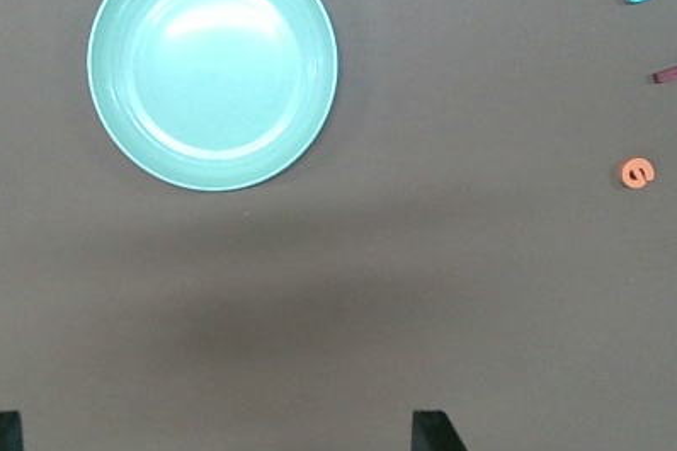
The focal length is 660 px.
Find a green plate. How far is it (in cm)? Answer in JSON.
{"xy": [213, 65], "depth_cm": 53.5}
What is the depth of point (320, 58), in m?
0.521
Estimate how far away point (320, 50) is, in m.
0.520
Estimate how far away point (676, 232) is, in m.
0.553
